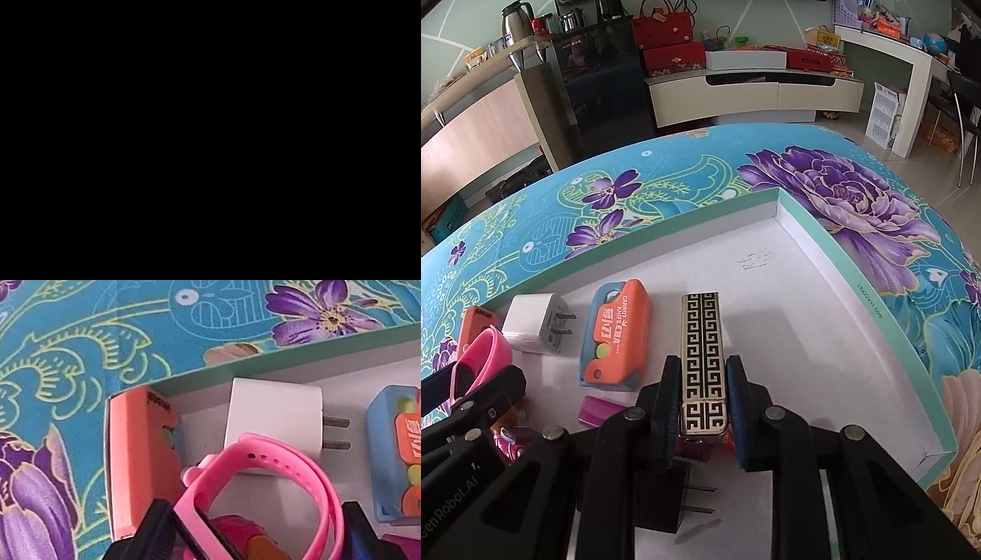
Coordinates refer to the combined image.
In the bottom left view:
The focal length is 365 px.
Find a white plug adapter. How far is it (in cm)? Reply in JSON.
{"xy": [274, 422], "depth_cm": 16.0}
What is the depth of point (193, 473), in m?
0.129
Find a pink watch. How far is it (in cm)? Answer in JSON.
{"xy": [274, 516], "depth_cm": 16.4}
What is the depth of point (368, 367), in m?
0.206
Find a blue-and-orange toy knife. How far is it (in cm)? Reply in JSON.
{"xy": [408, 454], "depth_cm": 16.0}
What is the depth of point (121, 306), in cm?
22.1
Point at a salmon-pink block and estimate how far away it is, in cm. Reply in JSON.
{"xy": [138, 457], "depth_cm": 13.7}
